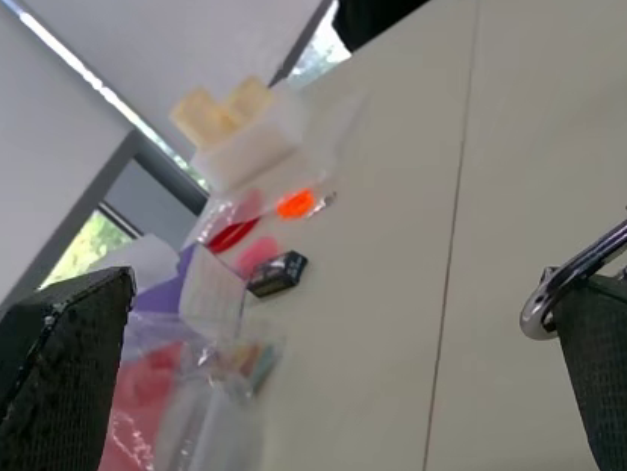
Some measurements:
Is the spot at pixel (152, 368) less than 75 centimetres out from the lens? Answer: Yes
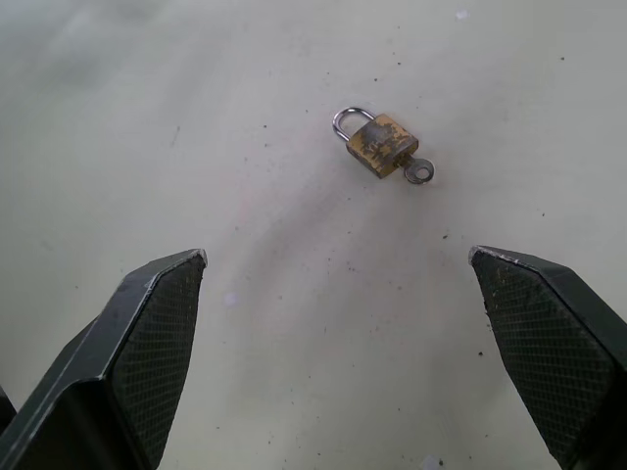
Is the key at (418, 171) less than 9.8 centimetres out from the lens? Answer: No
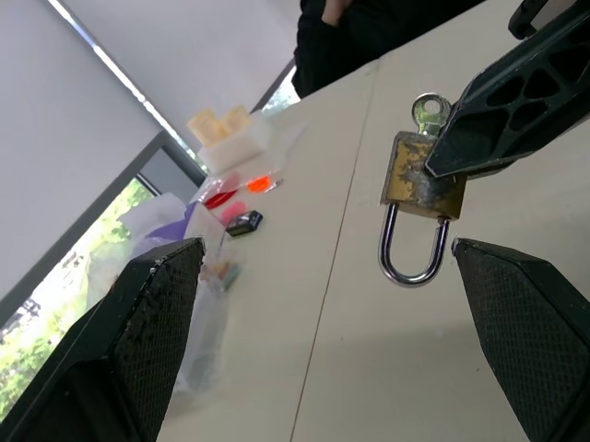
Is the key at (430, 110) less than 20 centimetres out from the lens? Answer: Yes
